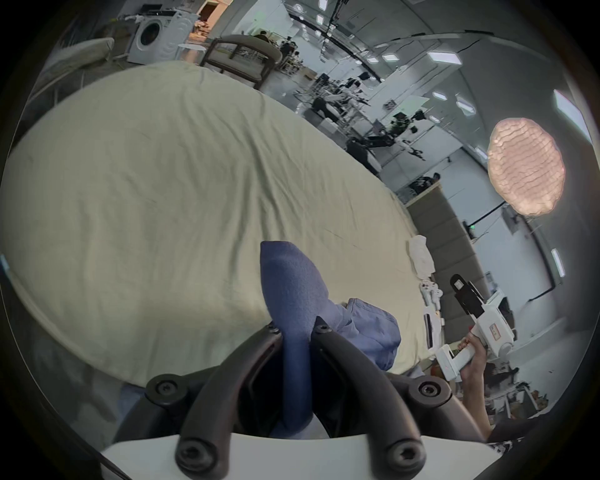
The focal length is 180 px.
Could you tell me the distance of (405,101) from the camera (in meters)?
2.92

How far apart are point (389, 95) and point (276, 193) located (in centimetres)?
641.1

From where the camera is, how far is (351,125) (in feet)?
11.26

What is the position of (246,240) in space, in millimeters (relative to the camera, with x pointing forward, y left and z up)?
(289, 91, -1)

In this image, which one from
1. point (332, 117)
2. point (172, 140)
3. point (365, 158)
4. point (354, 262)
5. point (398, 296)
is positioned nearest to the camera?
point (172, 140)

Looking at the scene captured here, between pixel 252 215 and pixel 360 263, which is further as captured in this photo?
pixel 360 263

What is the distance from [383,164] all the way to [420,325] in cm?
367.7

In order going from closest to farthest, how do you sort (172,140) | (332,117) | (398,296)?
(172,140) < (398,296) < (332,117)

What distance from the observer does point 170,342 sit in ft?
0.50

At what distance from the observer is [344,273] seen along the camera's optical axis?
0.41 m

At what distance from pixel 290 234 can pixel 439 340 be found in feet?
3.27

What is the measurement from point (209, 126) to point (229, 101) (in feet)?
0.81

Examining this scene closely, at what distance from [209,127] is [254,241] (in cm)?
33.4

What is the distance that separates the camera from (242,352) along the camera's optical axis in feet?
0.23

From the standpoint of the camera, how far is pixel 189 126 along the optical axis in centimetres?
31.6

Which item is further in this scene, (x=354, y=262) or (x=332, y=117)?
(x=332, y=117)

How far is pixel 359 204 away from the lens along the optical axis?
678 mm

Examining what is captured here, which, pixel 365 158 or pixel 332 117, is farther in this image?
pixel 332 117

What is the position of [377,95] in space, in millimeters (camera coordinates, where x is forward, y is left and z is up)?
(4037, -2450, 4620)

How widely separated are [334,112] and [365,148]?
1538 mm

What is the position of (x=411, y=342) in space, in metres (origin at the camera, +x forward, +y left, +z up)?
(0.473, -0.389, -0.359)

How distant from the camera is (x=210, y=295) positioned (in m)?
0.21

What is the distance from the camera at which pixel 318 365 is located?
7.6cm
